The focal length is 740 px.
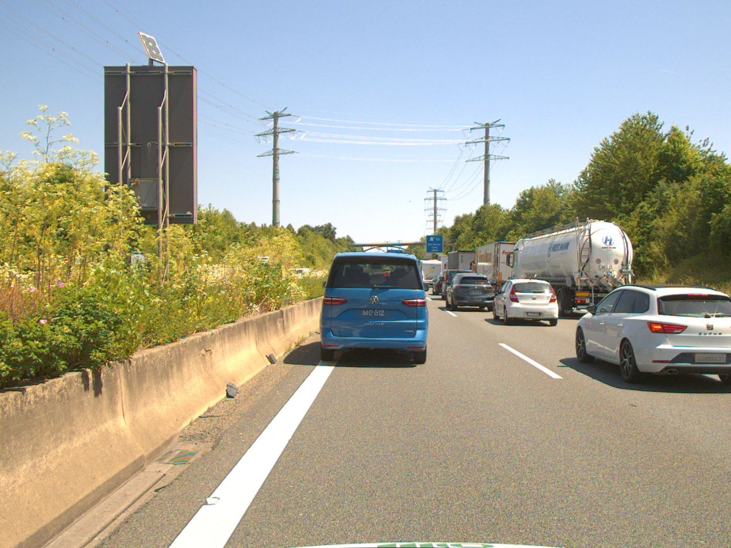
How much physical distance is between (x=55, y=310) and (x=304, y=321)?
13299 mm

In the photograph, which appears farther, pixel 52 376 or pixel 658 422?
pixel 658 422

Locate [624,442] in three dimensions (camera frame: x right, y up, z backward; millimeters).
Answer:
(2409, -1495, -6778)

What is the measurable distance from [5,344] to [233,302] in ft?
21.0

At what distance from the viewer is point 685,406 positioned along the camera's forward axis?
350 inches

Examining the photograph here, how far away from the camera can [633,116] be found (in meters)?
68.2

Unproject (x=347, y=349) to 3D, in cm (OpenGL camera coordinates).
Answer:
(-31, -124, -1272)

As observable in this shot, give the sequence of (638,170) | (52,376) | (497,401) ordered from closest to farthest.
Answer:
(52,376) → (497,401) → (638,170)

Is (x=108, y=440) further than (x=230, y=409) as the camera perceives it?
No

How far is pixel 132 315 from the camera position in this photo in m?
6.26

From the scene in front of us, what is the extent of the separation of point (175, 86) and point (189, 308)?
3.39m

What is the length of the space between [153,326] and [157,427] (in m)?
1.19

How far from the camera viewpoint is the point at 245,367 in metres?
10.6

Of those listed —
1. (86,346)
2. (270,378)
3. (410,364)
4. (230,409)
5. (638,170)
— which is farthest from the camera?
(638,170)

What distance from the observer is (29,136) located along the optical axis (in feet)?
17.8

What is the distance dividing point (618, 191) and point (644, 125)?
19.3 ft

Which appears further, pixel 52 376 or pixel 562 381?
pixel 562 381

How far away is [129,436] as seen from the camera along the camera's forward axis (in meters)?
6.01

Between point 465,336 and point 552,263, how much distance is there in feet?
50.9

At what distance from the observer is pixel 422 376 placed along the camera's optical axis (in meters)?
11.4

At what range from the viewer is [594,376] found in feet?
37.5

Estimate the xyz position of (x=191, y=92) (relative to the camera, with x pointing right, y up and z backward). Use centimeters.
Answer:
(-242, 241, -1037)

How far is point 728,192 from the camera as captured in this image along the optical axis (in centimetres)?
4564
